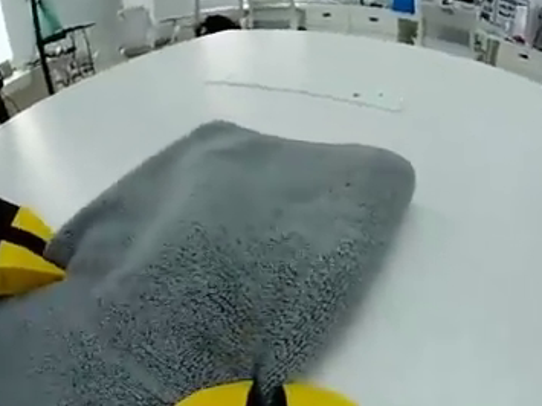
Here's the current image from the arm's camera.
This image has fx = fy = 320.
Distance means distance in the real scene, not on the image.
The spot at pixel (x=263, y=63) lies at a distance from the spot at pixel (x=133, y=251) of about 0.483 meters.
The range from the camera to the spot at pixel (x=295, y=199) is 0.181 meters.
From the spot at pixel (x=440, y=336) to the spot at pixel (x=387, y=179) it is 0.097 meters.
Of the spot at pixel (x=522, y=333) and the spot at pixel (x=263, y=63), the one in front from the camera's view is the spot at pixel (x=522, y=333).
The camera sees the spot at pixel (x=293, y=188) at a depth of 0.189 meters.
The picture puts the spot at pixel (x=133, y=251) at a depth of 0.165 meters.
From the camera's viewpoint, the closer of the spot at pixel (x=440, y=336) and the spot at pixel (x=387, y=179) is the spot at pixel (x=440, y=336).
